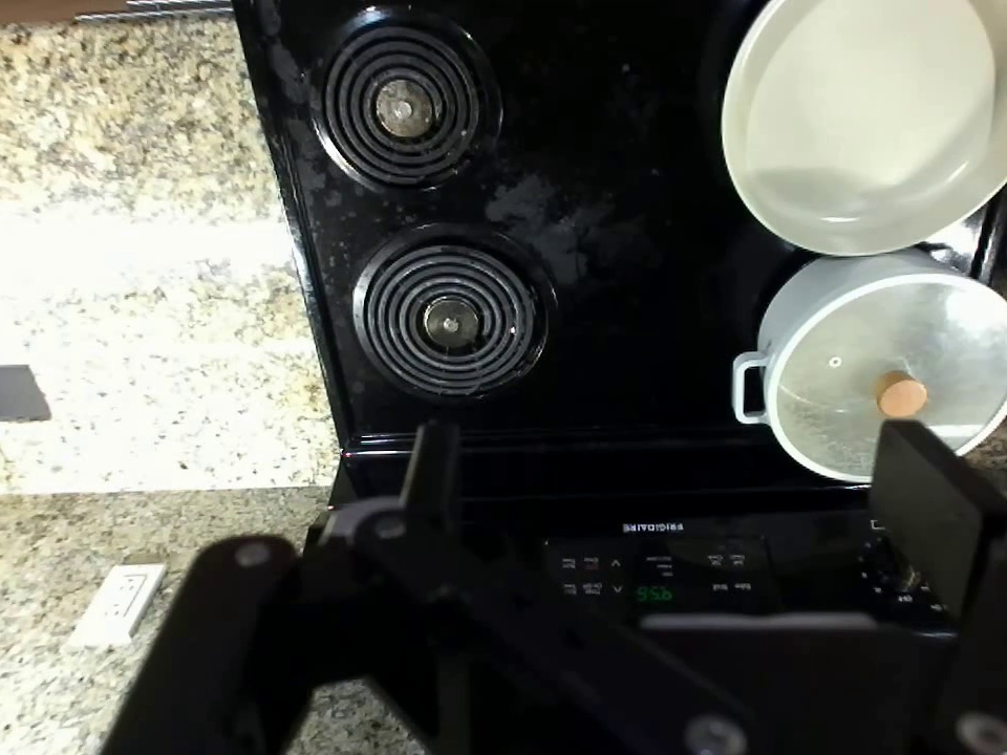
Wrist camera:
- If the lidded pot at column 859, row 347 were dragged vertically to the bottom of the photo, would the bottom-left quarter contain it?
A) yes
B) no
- B
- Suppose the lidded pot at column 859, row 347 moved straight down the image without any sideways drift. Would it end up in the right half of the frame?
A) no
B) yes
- B
